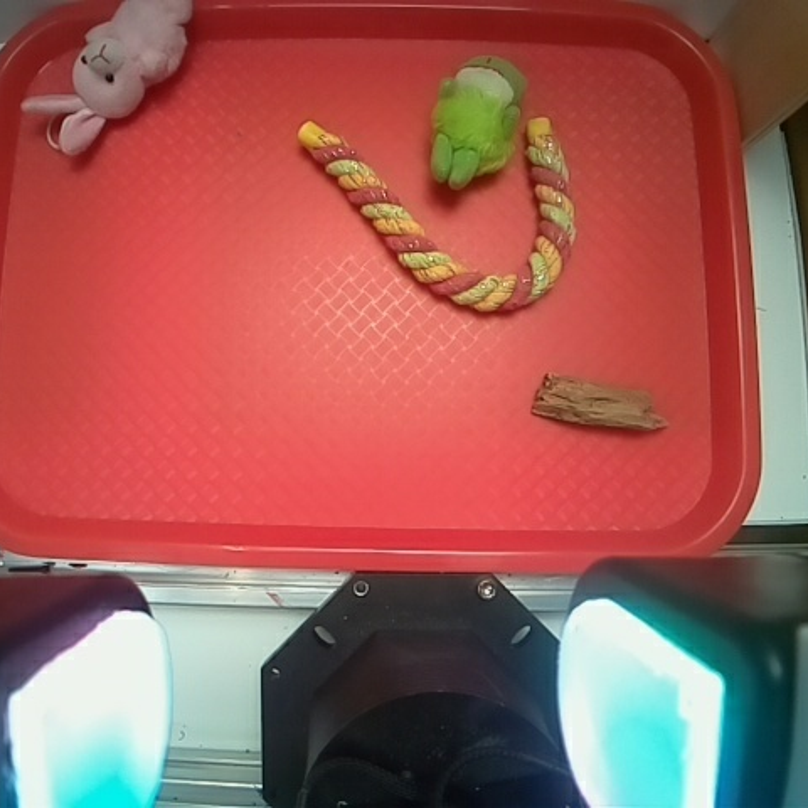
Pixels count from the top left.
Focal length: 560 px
Does the wood chip have a width larger than 2 in? Reply YES or NO. Answer: NO
Measure the width of the green plush from the image. Answer: 1.7 in
Could you tell me how long the wood chip is in the real world? Answer: 2.7 in
depth of the wood chip Answer: 10.8 in
I need the actual distance from the red tray @ column 201, row 421 to the pink plush rabbit @ column 108, row 66, not the on-screen one. Answer: 7.7 in
